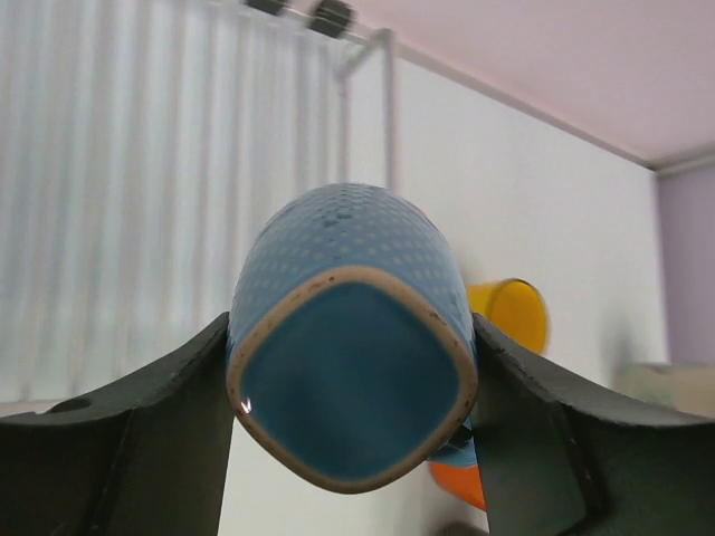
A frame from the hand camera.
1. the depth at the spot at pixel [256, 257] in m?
0.115
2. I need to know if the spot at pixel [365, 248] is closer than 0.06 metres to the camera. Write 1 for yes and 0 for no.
0
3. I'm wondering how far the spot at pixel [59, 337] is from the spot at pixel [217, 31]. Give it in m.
0.273
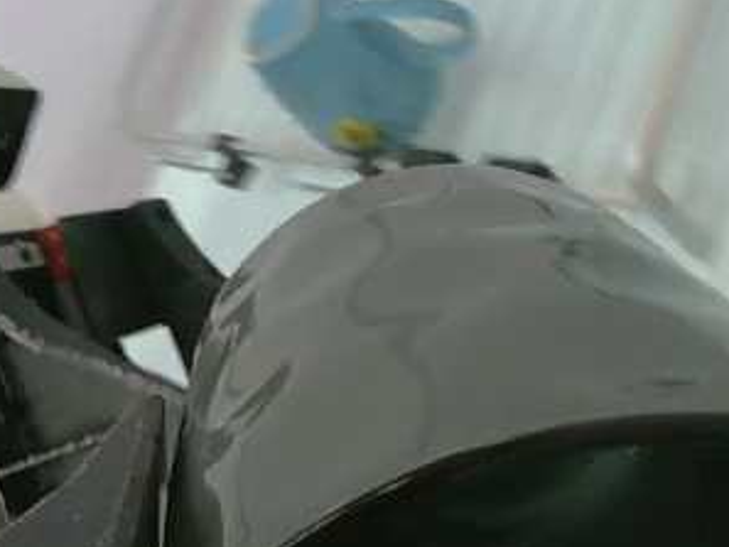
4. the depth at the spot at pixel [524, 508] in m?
0.130
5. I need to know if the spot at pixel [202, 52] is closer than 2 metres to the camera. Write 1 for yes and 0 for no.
1
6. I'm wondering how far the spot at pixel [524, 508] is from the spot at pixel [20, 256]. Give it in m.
0.244
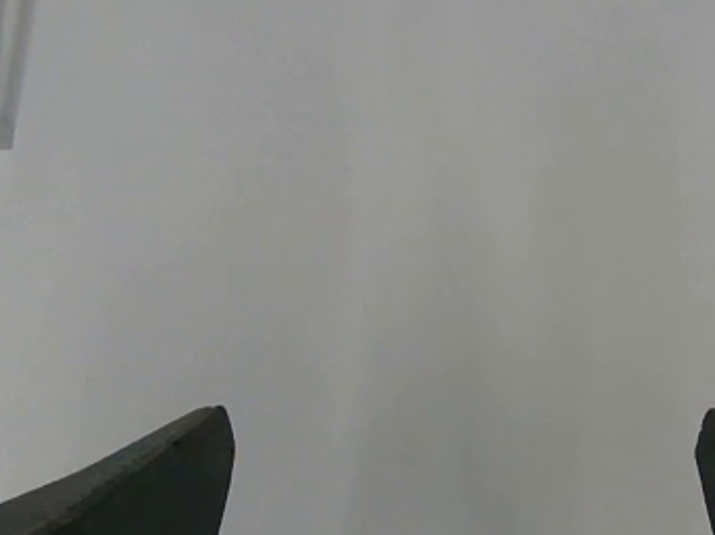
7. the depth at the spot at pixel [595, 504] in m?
0.298
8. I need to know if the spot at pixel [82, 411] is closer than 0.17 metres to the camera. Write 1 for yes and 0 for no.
0
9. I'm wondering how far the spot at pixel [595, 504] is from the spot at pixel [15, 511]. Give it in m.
0.245
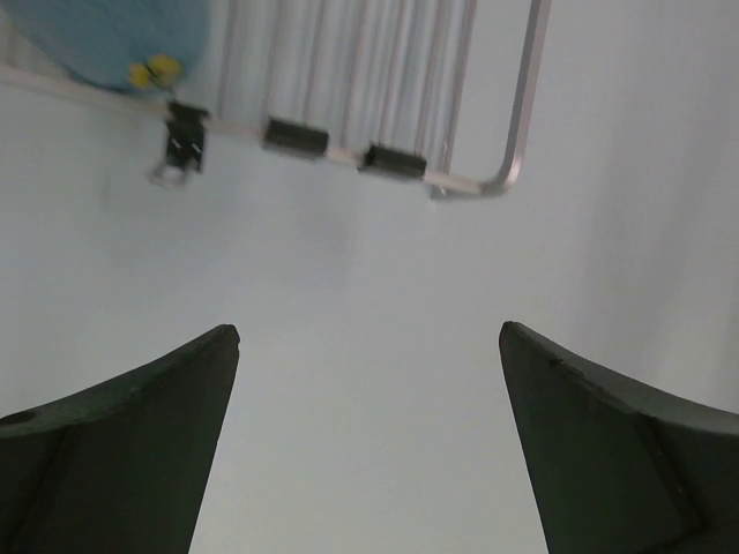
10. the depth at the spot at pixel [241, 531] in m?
0.322
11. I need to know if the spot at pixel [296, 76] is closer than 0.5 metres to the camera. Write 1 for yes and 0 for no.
1
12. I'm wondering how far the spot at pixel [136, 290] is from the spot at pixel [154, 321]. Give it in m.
0.022
